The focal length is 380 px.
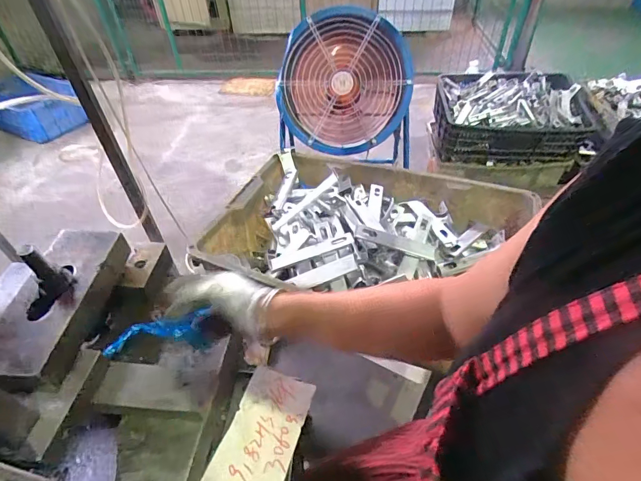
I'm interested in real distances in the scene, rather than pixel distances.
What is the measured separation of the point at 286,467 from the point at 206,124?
2467 mm

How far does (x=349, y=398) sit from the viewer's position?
1.245 m

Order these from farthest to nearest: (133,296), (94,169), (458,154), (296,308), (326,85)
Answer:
(94,169) > (458,154) > (326,85) > (133,296) > (296,308)

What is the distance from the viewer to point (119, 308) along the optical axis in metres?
0.527

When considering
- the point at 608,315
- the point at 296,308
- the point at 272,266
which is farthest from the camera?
the point at 272,266

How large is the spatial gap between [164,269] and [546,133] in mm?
1593

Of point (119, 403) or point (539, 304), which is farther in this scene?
point (119, 403)

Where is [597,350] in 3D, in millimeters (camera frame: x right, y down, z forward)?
(118, 47, 161)

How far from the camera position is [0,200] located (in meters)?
1.840

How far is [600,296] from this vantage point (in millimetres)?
173

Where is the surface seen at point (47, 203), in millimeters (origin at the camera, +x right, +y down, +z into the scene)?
(-1384, -185, 1922)

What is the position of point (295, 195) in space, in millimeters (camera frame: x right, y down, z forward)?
(-56, -102, 856)

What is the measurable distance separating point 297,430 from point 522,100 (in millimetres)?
1625

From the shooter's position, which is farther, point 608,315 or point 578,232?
point 578,232

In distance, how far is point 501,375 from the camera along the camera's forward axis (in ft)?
0.680

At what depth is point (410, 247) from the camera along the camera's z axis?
2.344ft

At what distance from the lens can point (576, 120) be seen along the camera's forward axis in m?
1.546

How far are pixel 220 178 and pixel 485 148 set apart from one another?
1.339m

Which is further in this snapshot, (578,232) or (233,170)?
(233,170)

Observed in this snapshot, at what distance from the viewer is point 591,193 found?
19.8cm

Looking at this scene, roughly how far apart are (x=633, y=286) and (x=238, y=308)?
33.2 centimetres

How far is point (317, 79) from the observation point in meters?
1.288

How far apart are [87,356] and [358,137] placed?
120.5 centimetres
